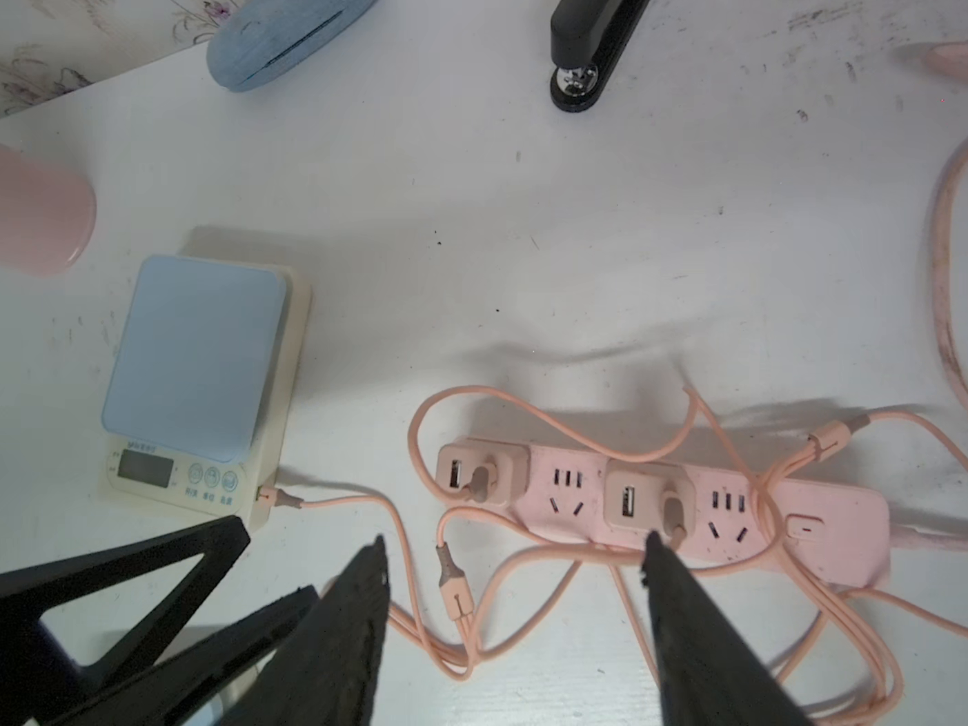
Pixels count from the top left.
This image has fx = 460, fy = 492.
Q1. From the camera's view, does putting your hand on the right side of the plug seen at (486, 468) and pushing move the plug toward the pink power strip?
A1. no

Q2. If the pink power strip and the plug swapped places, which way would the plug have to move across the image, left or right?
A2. right

